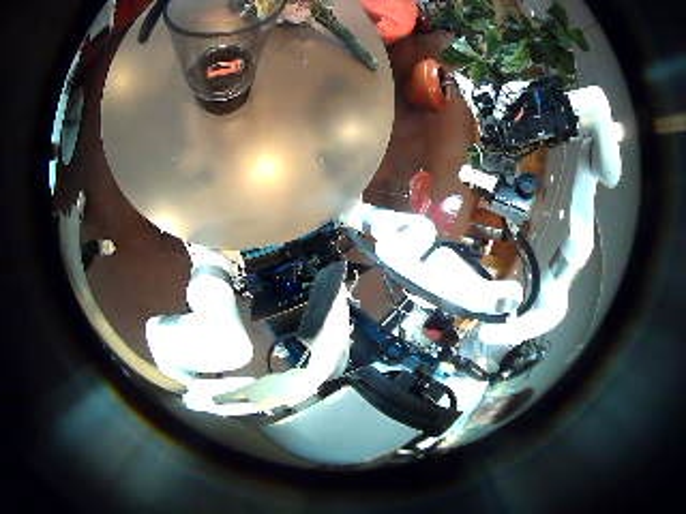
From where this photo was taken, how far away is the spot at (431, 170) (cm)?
256 cm or so.

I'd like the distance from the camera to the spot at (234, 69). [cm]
Somewhere near 20 cm.

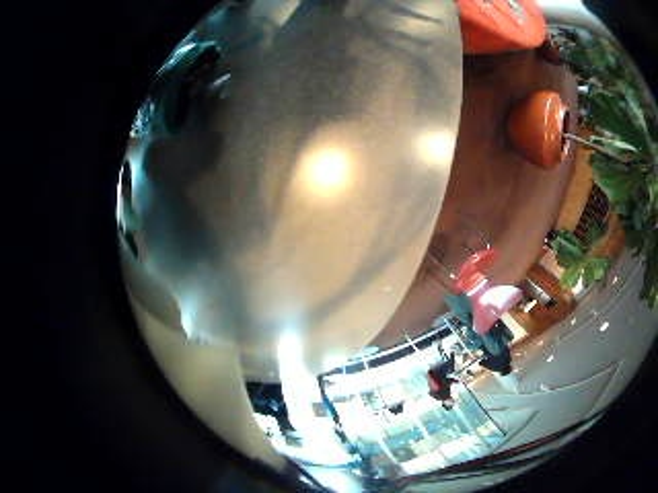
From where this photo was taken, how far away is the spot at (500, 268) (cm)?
265 cm or so.

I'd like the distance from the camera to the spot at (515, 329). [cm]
Somewhere near 411 cm.

